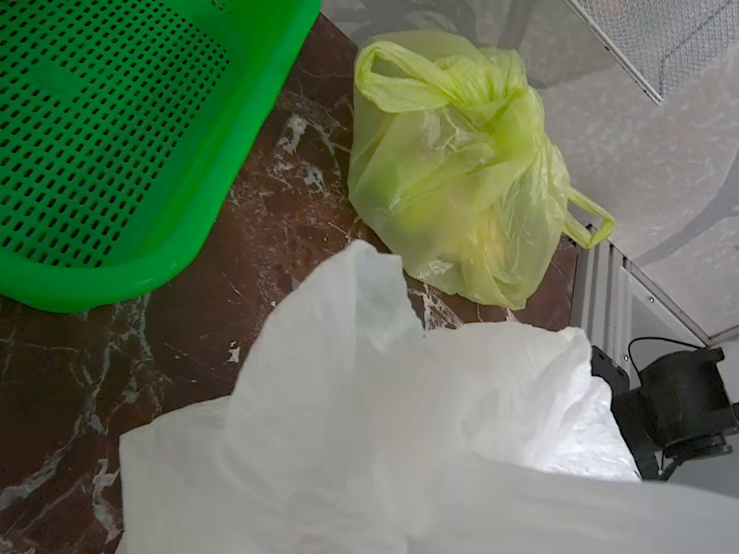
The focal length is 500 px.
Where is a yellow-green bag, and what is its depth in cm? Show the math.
Pixel: (458, 176)
Endpoints: (364, 222), (543, 119)
Apparent span = sqrt((543 - 364)^2 + (222 - 119)^2) = 207 px
Physical span: about 17.6 cm
Distance = focal length * physical span / apparent span = 500 * 17.6 / 207 = 42.5 cm
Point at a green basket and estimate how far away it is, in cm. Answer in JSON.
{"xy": [42, 163], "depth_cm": 32.5}
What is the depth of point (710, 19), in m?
0.487
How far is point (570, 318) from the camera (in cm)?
63.5
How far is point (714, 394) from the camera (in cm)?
42.6
